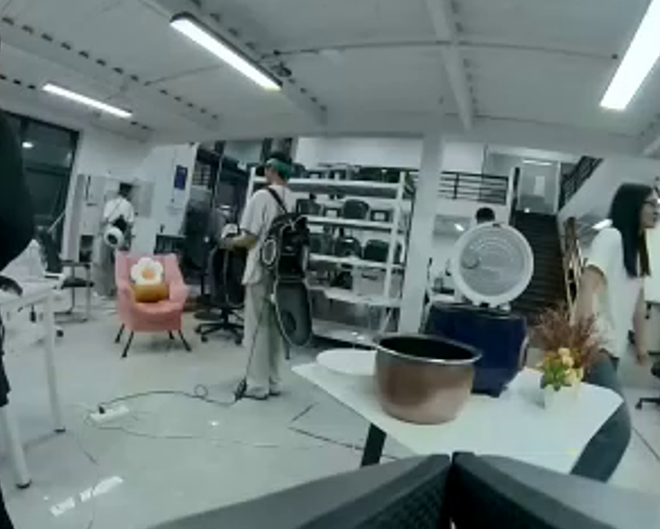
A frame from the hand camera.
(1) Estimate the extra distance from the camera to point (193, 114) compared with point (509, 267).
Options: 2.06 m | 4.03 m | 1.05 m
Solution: 4.03 m
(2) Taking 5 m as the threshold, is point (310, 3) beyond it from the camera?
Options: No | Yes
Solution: No
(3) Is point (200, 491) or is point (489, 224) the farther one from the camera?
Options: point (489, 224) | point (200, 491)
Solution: point (200, 491)
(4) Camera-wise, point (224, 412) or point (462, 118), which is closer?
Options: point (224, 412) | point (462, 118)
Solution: point (224, 412)
